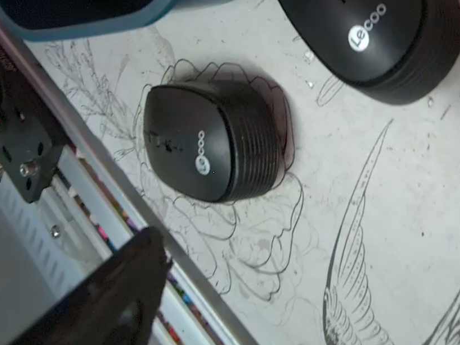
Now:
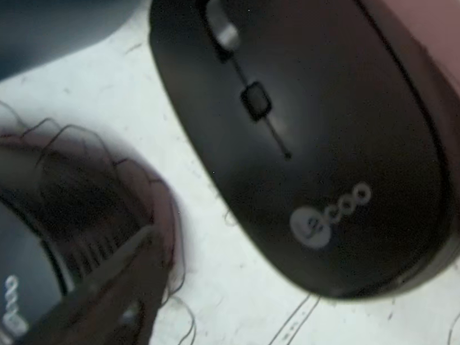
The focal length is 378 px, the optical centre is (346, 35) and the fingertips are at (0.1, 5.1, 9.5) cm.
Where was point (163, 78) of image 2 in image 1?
out of view
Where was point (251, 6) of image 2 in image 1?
out of view
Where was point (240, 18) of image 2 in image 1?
out of view
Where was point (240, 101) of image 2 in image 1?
out of view
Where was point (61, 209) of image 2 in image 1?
[227, 96]
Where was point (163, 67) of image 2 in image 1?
out of view
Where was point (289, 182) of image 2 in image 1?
[345, 15]
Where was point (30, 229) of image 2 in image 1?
[210, 101]
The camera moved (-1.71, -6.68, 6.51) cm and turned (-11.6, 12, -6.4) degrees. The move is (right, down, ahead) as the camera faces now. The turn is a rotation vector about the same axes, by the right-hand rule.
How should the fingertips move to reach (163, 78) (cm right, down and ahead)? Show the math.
Same point in image 1: out of view, so can't triangulate
Estimated depth ~ 8.9 cm
Right of the camera = (x - centre x) * depth / focal length = (163 - 346) * 8.9 / 378 = -4.3 cm
Down from the camera = (y - centre y) * depth / focal length = (78 - 35) * 8.9 / 378 = 1.0 cm
From the fingertips = (right, down, depth) - fingertips = (-4.3, 1.0, 8.9) - (0.1, 5.1, 9.5) = (-4.4, -4.1, -0.6) cm
Between the fingers? no
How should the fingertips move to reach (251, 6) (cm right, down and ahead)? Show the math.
Same point in image 1: out of view, so can't triangulate
Estimated depth ~ 7.6 cm
Right of the camera = (x - centre x) * depth / focal length = (251 - 346) * 7.6 / 378 = -1.9 cm
Down from the camera = (y - centre y) * depth / focal length = (6 - 35) * 7.6 / 378 = -0.6 cm
From the fingertips = (right, down, depth) - fingertips = (-1.9, -0.6, 7.6) - (0.1, 5.1, 9.5) = (-2.0, -5.7, -1.9) cm
Between the fingers? no
